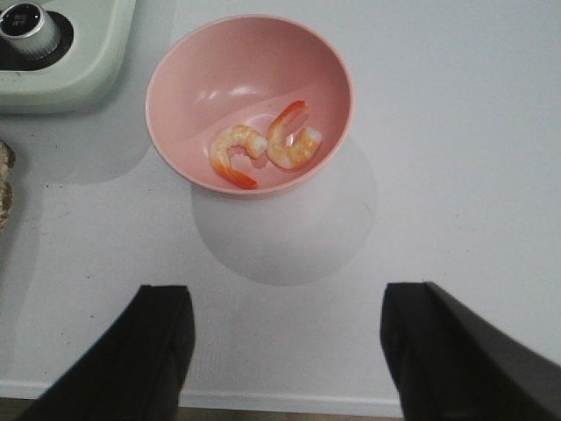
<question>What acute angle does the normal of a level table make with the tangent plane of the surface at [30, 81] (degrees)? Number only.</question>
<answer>82</answer>
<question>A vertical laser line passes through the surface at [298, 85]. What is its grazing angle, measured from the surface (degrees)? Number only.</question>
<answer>33</answer>
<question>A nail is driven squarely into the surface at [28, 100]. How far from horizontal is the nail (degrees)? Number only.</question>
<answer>1</answer>
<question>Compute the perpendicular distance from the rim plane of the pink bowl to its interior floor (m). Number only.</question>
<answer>0.052</answer>
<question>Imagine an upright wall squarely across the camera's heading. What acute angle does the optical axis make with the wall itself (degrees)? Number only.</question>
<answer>20</answer>
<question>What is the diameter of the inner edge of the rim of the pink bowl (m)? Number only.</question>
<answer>0.127</answer>
